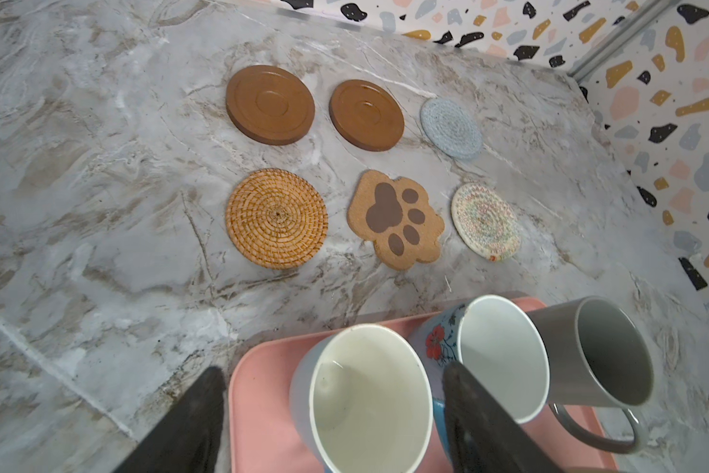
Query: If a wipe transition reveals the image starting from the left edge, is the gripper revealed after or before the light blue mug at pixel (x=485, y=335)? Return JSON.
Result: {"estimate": "before"}
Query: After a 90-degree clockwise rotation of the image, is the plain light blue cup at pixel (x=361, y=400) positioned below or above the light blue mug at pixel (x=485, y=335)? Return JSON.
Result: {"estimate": "above"}
